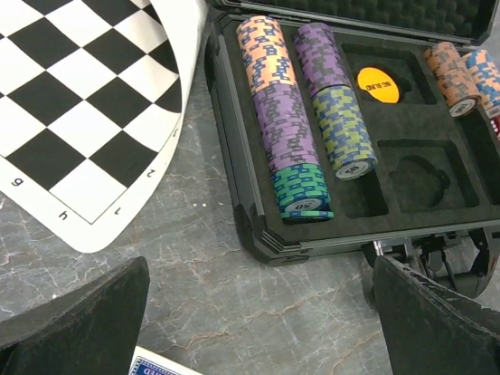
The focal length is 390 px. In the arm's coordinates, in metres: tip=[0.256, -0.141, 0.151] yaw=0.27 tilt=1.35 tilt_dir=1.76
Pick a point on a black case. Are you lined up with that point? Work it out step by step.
Black case: at (391, 221)
Where the gripper would land if lowered vertically: (190, 329)
Gap right in the picture ≈ 0.137 m
Gap up in the picture ≈ 0.079 m
Picture right, in the arm's axes = (cos(yaw), sin(yaw)) = (cos(0.27), sin(0.27)) = (0.964, 0.267)
Picture up, in the arm's axes = (-sin(yaw), cos(yaw)) = (-0.267, 0.964)
Move = gap right × picture right + gap up × picture up = 0.137 × (0.964, 0.267) + 0.079 × (-0.267, 0.964) = (0.111, 0.113) m
New position = tip + move = (0.256, -0.141) + (0.111, 0.113) = (0.367, -0.028) m
Length of the move = √(0.111² + 0.113²) = 0.158 m
Lined up (within 0.02 m)? 0.158 ≥ 0.02, so no
